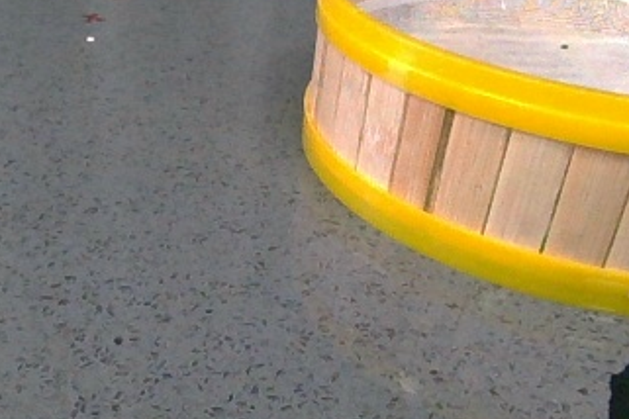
Question: How far does the yellow-rimmed wooden steamer basket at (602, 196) sit from the gripper fingertips? Answer in millimeters. No need to be exact. Spell it out.
Answer: one hundred sixty-one millimetres

